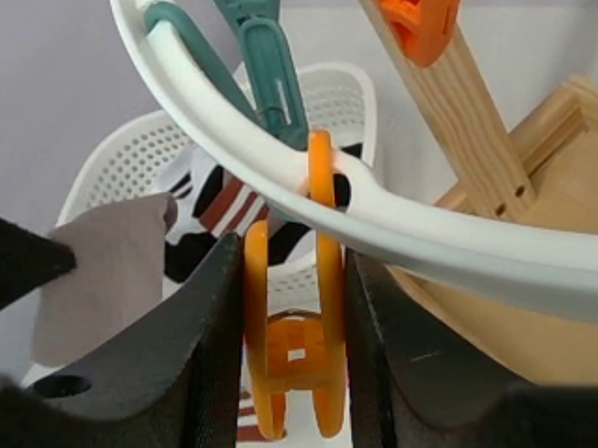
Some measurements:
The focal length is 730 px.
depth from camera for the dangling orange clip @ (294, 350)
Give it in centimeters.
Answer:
~14.7 centimeters.
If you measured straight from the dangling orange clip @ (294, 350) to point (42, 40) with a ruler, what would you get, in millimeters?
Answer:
~740 millimeters.
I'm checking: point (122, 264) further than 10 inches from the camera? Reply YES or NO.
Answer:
YES.
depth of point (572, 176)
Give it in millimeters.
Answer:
~601 millimeters.
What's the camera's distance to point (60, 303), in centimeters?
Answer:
~47.4 centimeters.
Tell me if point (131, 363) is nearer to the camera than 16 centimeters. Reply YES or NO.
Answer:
YES.
